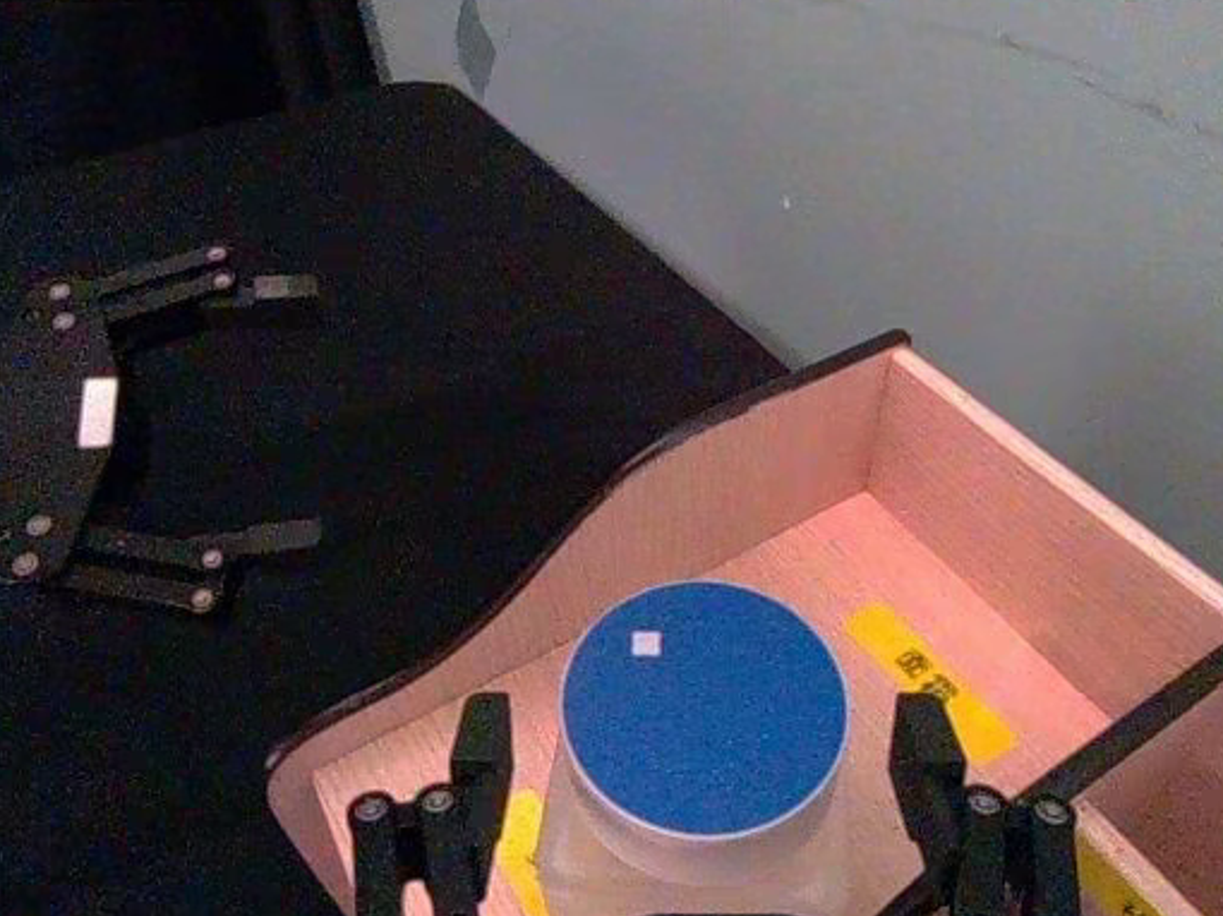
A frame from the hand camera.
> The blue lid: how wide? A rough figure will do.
Probably around 0.05 m.
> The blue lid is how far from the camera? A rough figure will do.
The blue lid sits about 0.17 m away.
